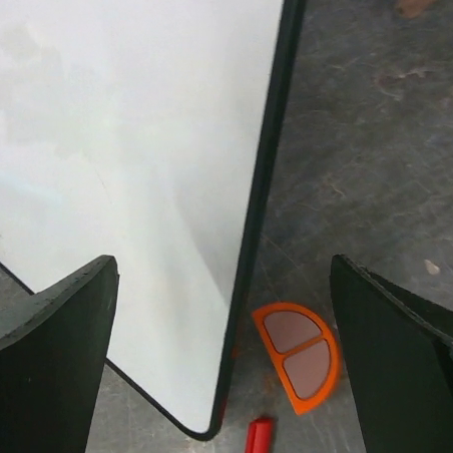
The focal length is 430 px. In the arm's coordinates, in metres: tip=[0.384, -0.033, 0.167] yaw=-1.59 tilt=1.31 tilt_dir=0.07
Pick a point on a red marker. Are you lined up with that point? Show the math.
Red marker: at (256, 435)
Where the gripper would land if it went straight down: (250, 286)
Offset right in the image ≈ -0.030 m
Offset up in the image ≈ -0.063 m
Image right, in the arm's axes = (cos(yaw), sin(yaw)) = (cos(-1.59), sin(-1.59)) = (-0.019, -1.000)
Image up, in the arm's axes = (-sin(yaw), cos(yaw)) = (1.000, -0.019)
Move = offset right · image right + offset up · image up = -0.030 · (-0.019, -1.000) + (-0.063) · (1.000, -0.019) = (-0.062, 0.031) m
New position = tip + move = (0.384, -0.033) + (-0.062, 0.031) = (0.322, -0.002) m
Distance to move = √((-0.062)² + 0.031²) = 0.069 m
Lined up (within 0.02 m)? 0.069 ≥ 0.02, so no
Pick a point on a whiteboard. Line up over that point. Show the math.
Whiteboard: at (75, 82)
Where the gripper would land if it went straight down: (250, 286)
Offset right in the image ≈ -0.071 m
Offset up in the image ≈ 0.092 m
Image right, in the arm's axes = (cos(yaw), sin(yaw)) = (cos(-1.59), sin(-1.59)) = (-0.019, -1.000)
Image up, in the arm's axes = (-sin(yaw), cos(yaw)) = (1.000, -0.019)
Move = offset right · image right + offset up · image up = -0.071 · (-0.019, -1.000) + 0.092 · (1.000, -0.019) = (0.093, 0.069) m
New position = tip + move = (0.384, -0.033) + (0.093, 0.069) = (0.477, 0.036) m
Distance to move = √(0.093² + 0.069²) = 0.116 m
Already lined up (within 0.02 m)? 0.116 ≥ 0.02, so no
